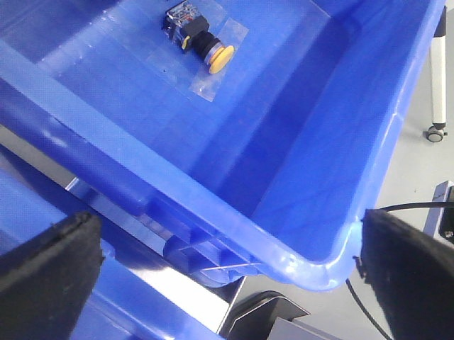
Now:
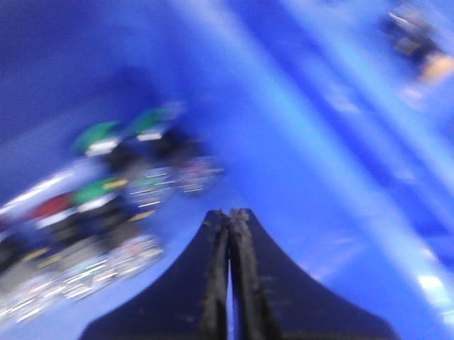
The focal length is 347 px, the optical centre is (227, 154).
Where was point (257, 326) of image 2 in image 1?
on the gripper
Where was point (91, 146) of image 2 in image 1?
out of view
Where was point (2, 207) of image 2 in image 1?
out of view
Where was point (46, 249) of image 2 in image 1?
out of view
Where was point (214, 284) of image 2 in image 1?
on the gripper
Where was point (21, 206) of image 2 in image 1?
out of view
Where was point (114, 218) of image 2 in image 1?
out of view
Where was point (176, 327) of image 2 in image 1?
on the gripper
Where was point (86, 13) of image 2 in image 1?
out of view
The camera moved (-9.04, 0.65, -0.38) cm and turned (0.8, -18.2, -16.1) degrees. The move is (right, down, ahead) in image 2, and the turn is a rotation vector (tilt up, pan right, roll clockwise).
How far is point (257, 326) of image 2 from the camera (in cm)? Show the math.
Same point in image 1: it moves with the camera, so can't triangulate
Depth by eye ≈ 6.9 cm
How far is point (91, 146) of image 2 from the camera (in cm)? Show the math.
Same point in image 1: out of view, so can't triangulate
Depth by eye ≈ 27.2 cm
